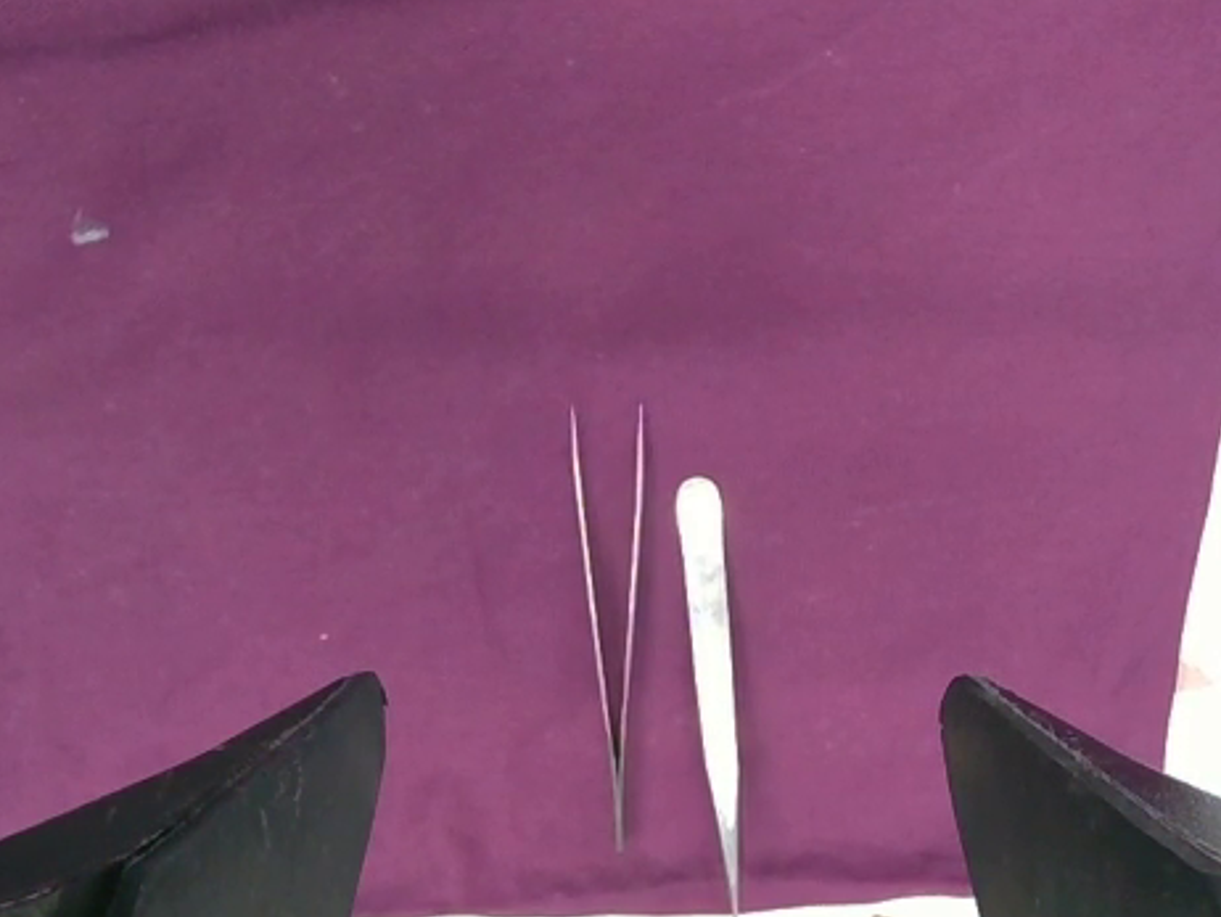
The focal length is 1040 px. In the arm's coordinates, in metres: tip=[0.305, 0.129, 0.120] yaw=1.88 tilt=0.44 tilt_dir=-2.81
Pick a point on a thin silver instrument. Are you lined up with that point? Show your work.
Thin silver instrument: pixel (699, 495)
Going straight down, the gripper lands at: (672, 460)
Offset right in the picture: about 0.006 m
Offset up in the picture: about -0.009 m
Picture right, in the arm's axes = (cos(yaw), sin(yaw)) = (cos(1.88), sin(1.88)) = (-0.304, 0.953)
Picture up, in the arm's axes = (-sin(yaw), cos(yaw)) = (-0.953, -0.304)
Move = offset right * picture right + offset up * picture up = 0.006 * (-0.304, 0.953) + (-0.009) * (-0.953, -0.304) = (0.007, 0.008) m
New position = tip + move = (0.305, 0.129) + (0.007, 0.008) = (0.312, 0.137) m
Length of the move = sqrt(0.007^2 + 0.008^2) = 0.011 m
Lined up (within 0.02 m)? 0.011 < 0.02, so yes
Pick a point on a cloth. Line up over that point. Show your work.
Cloth: pixel (231, 249)
Going straight down, the gripper lands at: (672, 460)
Offset right in the picture: about -0.095 m
Offset up in the picture: about 0.049 m
Picture right, in the arm's axes = (cos(yaw), sin(yaw)) = (cos(1.88), sin(1.88)) = (-0.304, 0.953)
Picture up, in the arm's axes = (-sin(yaw), cos(yaw)) = (-0.953, -0.304)
Move = offset right * picture right + offset up * picture up = -0.095 * (-0.304, 0.953) + 0.049 * (-0.953, -0.304) = (-0.018, -0.105) m
New position = tip + move = (0.305, 0.129) + (-0.018, -0.105) = (0.287, 0.024) m
Length of the move = sqrt((-0.018)^2 + (-0.105)^2) = 0.107 m
Lined up before the move (within 0.02 m)? 0.107 >= 0.02, so no
